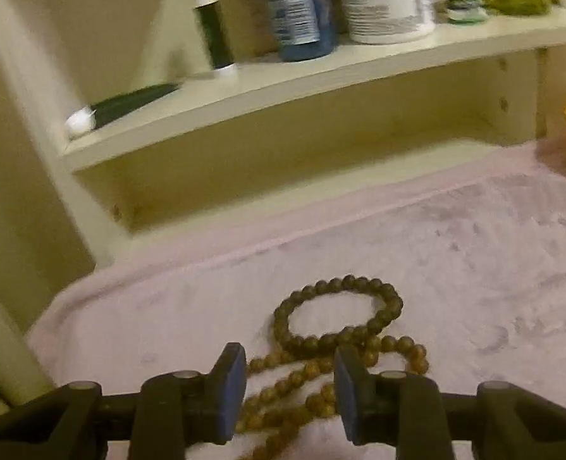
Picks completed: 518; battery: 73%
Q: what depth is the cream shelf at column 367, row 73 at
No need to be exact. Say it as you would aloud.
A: twenty-seven centimetres
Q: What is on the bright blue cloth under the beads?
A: The cloth is pale pink, not blue.
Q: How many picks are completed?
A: 518 picks
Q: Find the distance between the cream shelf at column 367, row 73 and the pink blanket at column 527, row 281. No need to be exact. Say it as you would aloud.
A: fifteen centimetres
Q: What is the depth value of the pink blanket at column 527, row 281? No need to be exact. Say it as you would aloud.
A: twenty-two centimetres
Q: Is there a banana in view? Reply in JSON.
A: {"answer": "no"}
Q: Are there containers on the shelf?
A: Yes, several.
